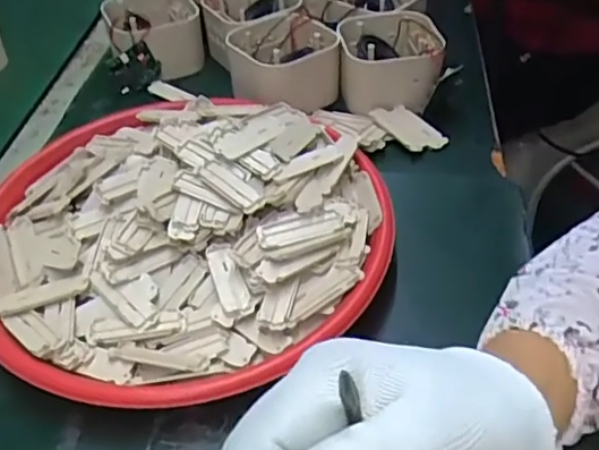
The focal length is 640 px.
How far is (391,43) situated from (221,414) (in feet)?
1.318

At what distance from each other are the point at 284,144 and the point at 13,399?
0.250 metres

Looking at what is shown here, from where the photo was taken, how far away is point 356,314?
15.80 inches

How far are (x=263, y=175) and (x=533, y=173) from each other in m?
0.697

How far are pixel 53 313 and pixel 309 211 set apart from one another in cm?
17.9

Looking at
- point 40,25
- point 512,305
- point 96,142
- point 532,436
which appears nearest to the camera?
point 532,436

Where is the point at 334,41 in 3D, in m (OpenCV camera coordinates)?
(0.032, -0.165, 0.581)

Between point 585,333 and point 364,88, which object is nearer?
point 585,333

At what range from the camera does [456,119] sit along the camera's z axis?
0.585m

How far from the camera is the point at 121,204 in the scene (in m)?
0.449

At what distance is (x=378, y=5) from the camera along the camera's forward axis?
2.042ft

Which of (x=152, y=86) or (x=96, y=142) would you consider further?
(x=152, y=86)

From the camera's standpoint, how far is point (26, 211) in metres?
0.473

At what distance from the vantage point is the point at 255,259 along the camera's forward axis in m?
0.421

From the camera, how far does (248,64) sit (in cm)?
56.9

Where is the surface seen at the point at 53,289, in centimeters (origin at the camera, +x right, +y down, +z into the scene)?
(-16.0, 4.2, 41.7)

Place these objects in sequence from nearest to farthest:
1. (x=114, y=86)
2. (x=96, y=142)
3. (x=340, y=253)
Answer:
1. (x=340, y=253)
2. (x=96, y=142)
3. (x=114, y=86)

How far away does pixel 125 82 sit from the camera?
0.620 metres

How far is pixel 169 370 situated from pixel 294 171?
0.547 feet

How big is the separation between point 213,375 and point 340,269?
0.361 ft

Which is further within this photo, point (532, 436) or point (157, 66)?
point (157, 66)

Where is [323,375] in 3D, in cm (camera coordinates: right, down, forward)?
(0.7, 4.7, 19.9)

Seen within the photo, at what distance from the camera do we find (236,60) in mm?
583
